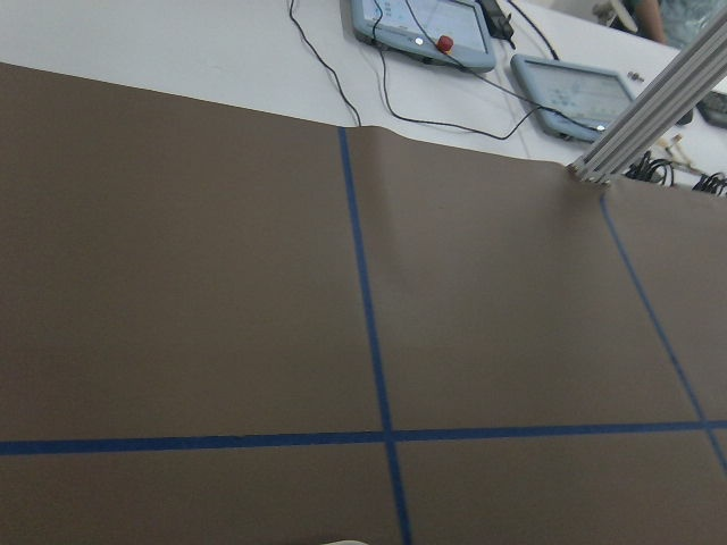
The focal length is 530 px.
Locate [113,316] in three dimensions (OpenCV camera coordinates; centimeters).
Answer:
(-21.7, 3.5, 45.6)

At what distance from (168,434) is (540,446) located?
35.3cm

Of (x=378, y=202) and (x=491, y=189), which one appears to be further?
(x=491, y=189)

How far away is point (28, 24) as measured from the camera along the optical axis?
728 millimetres

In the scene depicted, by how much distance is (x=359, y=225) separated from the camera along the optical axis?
1.976ft

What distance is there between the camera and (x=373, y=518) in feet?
1.445

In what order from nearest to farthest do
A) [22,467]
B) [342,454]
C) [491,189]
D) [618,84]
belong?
[22,467] → [342,454] → [491,189] → [618,84]

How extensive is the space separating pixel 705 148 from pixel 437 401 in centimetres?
109.4

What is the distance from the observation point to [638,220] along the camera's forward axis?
2.598ft

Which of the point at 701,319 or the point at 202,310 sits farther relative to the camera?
the point at 701,319

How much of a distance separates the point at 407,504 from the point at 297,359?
16.0 centimetres

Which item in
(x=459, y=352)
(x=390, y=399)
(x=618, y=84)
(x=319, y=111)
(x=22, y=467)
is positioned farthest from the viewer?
(x=618, y=84)

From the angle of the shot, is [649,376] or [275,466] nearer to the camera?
[275,466]

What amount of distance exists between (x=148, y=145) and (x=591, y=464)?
56.8cm

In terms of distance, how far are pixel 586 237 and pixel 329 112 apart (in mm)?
432

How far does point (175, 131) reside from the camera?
583mm

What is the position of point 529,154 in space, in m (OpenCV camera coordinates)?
(0.304, -0.221, 0.970)

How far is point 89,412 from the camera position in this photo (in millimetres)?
411

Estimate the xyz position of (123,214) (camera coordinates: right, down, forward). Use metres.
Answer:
(-0.233, -0.059, 0.510)

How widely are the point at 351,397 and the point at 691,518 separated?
14.91 inches

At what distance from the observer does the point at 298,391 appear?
47.7 cm

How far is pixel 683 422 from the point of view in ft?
1.996

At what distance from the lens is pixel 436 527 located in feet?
1.488
